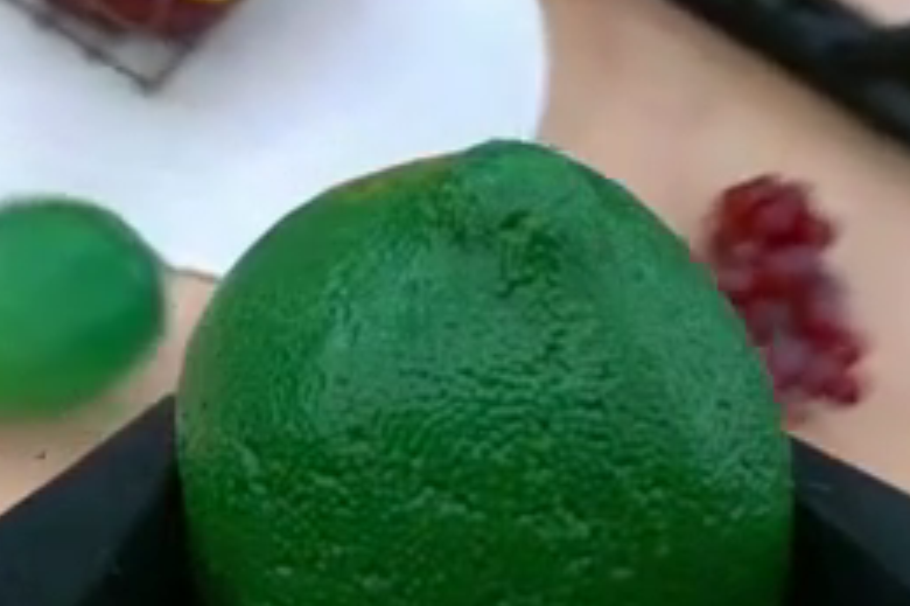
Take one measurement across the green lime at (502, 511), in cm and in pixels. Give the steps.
Real size ≈ 4.4 cm
Edge pixels: (194, 562), (788, 465)
Size in the image = √((788 − 194)² + (562 − 465)²) = 602 px
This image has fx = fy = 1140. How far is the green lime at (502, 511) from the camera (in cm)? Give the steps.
Distance = focal length × real size / size in the image = 1140 × 4.4 / 602 = 8.3 cm
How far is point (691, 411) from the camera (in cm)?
8.0
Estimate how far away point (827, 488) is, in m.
0.083
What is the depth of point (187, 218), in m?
0.435
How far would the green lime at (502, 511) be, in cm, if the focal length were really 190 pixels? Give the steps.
Distance = focal length × real size / size in the image = 190 × 4.4 / 602 = 1.4 cm
